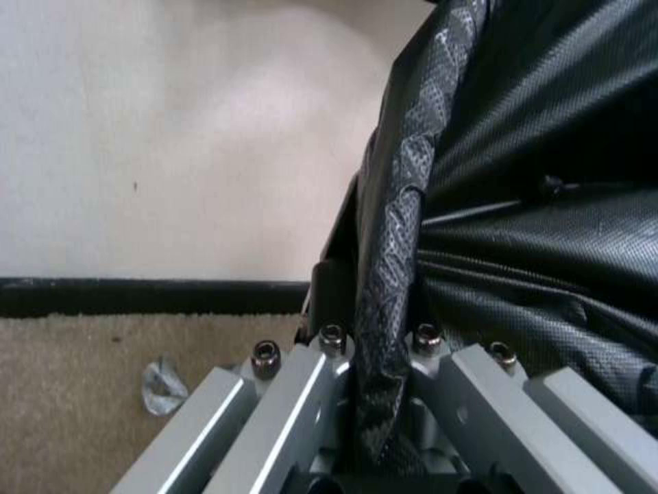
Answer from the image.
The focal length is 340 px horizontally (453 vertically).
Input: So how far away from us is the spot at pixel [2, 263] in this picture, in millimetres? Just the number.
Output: 371
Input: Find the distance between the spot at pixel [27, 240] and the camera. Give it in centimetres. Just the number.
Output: 36.3
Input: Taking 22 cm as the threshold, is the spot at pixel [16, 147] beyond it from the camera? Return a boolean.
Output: True
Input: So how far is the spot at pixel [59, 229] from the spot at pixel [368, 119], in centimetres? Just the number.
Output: 35.8
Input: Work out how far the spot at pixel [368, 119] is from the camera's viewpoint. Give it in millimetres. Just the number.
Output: 384
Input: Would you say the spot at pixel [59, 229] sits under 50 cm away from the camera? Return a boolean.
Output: True
